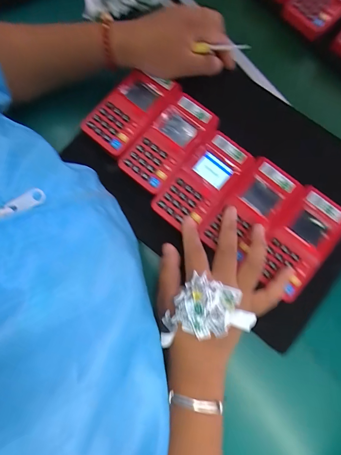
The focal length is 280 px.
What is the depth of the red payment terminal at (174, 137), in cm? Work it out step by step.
Opposite edges: (203, 106), (133, 179)
True span ≈ 11.9 cm
Span in the image = sqrt((203 - 133)^2 + (179 - 106)^2) = 101 px
Depth = focal length * true span / span in the image = 280 * 11.9 / 101 = 33.0 cm
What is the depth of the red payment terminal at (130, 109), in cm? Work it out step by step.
Opposite edges: (170, 80), (104, 149)
True span ≈ 11.3 cm
Span in the image = sqrt((170 - 104)^2 + (149 - 80)^2) = 95 px
Depth = focal length * true span / span in the image = 280 * 11.3 / 95 = 33.3 cm
